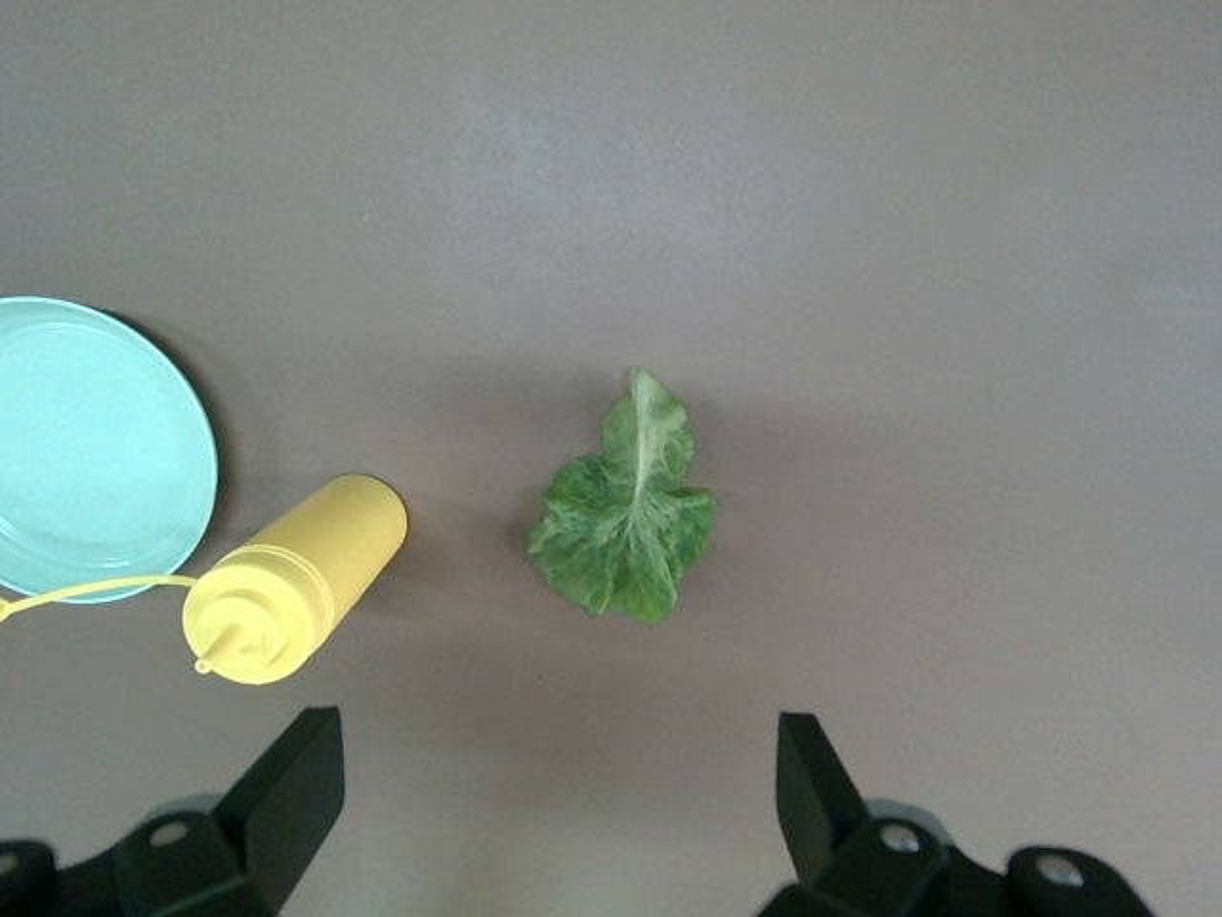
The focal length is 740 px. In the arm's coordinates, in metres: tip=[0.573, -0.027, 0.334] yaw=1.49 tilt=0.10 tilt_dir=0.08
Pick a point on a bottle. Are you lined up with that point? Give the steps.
Bottle: at (281, 591)
Spot straight below the gripper: (586, 445)
Error right in the picture ~ -0.141 m
Error up in the picture ~ -0.038 m
Picture right, in the arm's axes = (cos(yaw), sin(yaw)) = (cos(1.49), sin(1.49)) = (0.081, 0.997)
Picture up, in the arm's axes = (-sin(yaw), cos(yaw)) = (-0.997, 0.081)
Move = error right * picture right + error up * picture up = -0.141 * (0.081, 0.997) + (-0.038) * (-0.997, 0.081) = (0.026, -0.144) m
Goal = tip + move = (0.573, -0.027) + (0.026, -0.144) = (0.599, -0.171) m
Length of the move = sqrt(0.026**2 + (-0.144)**2) = 0.146 m
Lined up (within 0.02 m)? 0.146 >= 0.02, so no
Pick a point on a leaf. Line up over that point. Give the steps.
Leaf: at (621, 530)
Spot straight below the gripper: (586, 445)
Error right in the picture ~ 0.022 m
Error up in the picture ~ -0.054 m
Picture right, in the arm's axes = (cos(yaw), sin(yaw)) = (cos(1.49), sin(1.49)) = (0.081, 0.997)
Picture up, in the arm's axes = (-sin(yaw), cos(yaw)) = (-0.997, 0.081)
Move = error right * picture right + error up * picture up = 0.022 * (0.081, 0.997) + (-0.054) * (-0.997, 0.081) = (0.056, 0.018) m
Goal = tip + move = (0.573, -0.027) + (0.056, 0.018) = (0.629, -0.009) m
Length of the move = sqrt(0.056**2 + 0.018**2) = 0.059 m
Lined up already (within 0.02 m)? 0.059 >= 0.02, so no
